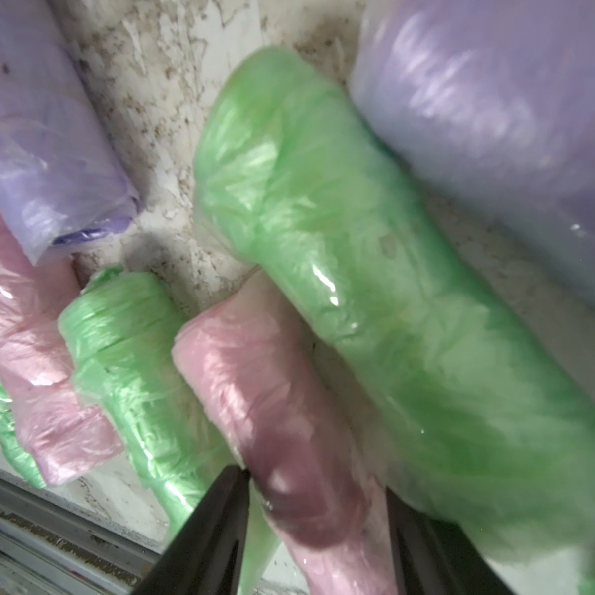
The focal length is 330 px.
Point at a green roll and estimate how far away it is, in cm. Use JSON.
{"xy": [514, 457], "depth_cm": 6.2}
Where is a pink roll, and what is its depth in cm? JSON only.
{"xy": [8, 298], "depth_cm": 12.0}
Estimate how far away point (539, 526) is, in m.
0.06
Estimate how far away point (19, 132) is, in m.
0.09
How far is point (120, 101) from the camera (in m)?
0.11
